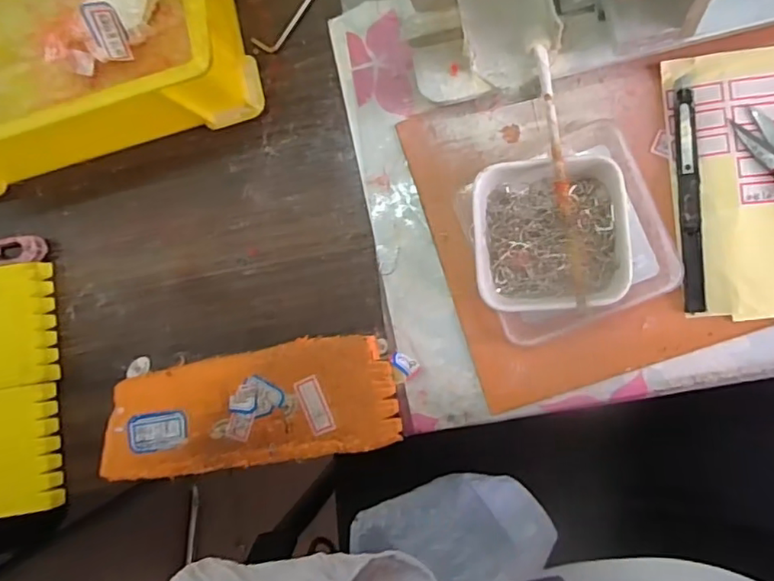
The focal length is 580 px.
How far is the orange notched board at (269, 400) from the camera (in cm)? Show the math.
Edge pixels: (105, 426), (396, 386)
Physical size across the line of sight ~ 18.3 cm
Size in the image = sqrt((396 - 105)**2 + (426 - 386)**2) = 294 px
Distance = focal length * physical size / size in the image = 580 * 18.3 / 294 = 36.1 cm
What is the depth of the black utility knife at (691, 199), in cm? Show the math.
Edge pixels: (681, 87), (697, 314)
Physical size across the line of sight ~ 12.9 cm
Size in the image = sqrt((697 - 681)**2 + (314 - 87)**2) = 228 px
Distance = focal length * physical size / size in the image = 580 * 12.9 / 228 = 32.8 cm
